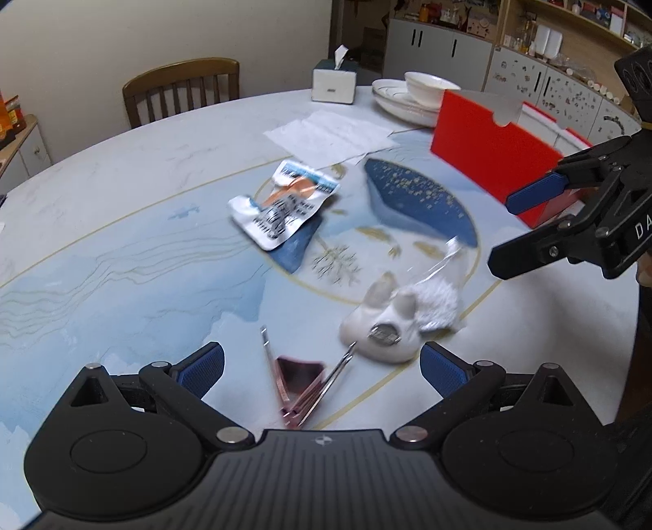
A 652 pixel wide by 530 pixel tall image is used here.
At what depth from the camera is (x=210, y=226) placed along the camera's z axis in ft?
0.96

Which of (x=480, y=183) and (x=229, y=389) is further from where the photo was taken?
(x=480, y=183)

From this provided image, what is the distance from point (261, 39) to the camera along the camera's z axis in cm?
99.0

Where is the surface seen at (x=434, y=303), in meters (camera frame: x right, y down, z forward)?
(0.078, 0.022, 0.204)

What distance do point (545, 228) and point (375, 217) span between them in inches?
8.13

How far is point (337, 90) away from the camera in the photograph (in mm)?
544

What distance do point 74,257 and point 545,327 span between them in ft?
1.60

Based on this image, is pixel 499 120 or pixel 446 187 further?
pixel 499 120

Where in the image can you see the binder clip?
[300, 383]

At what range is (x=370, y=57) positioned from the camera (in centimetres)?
236.2

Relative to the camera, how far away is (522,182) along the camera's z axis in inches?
12.57

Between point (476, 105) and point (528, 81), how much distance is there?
6.013 feet

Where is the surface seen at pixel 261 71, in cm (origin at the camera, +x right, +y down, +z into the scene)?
(-26.8, -87.0, 110.7)

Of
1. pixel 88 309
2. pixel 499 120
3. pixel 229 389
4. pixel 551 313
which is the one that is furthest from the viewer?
pixel 499 120

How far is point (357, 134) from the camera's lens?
453mm

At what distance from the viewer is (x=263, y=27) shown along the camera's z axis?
3.117 feet

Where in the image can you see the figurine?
(379, 326)

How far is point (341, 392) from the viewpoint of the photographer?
0.19 metres

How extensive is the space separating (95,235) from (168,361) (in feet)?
0.65
